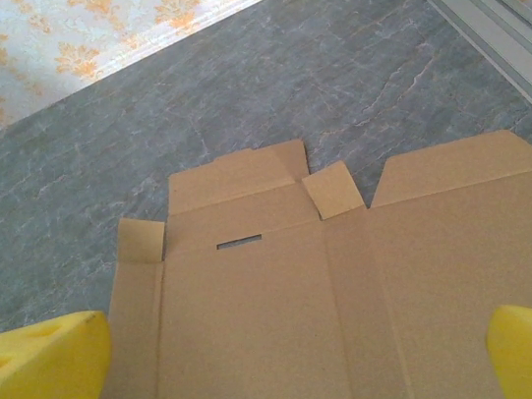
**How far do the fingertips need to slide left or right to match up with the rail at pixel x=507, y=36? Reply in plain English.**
It comes to 20 centimeters right.

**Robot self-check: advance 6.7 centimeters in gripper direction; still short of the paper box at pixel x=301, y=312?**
Yes

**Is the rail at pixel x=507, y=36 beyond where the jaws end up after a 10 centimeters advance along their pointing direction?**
Yes

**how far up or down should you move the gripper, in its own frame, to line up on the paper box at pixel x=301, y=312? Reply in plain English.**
It's 13 centimeters down in the gripper's frame.

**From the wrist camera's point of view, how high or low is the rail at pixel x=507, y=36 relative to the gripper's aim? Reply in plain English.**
Nudge it 4 centimeters up.

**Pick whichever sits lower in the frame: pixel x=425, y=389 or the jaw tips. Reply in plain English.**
Pixel x=425, y=389 is lower in the frame.

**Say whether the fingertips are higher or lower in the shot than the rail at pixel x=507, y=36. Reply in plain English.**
In the shot, the fingertips appear lower than the rail at pixel x=507, y=36.

